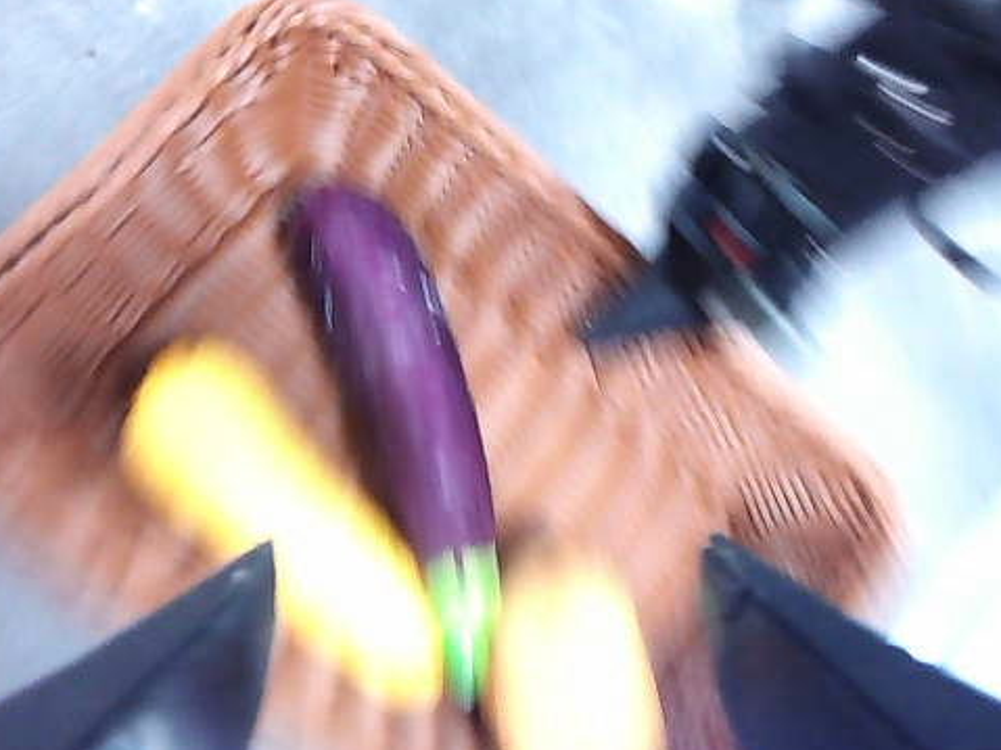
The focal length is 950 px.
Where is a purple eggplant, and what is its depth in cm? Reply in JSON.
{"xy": [360, 264], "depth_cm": 34.4}
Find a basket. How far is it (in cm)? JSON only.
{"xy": [648, 446], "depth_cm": 40.8}
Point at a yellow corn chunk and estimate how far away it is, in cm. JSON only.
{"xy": [276, 487], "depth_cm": 31.1}
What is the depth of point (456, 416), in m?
0.337
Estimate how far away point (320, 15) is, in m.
0.337
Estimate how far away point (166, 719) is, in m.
0.081
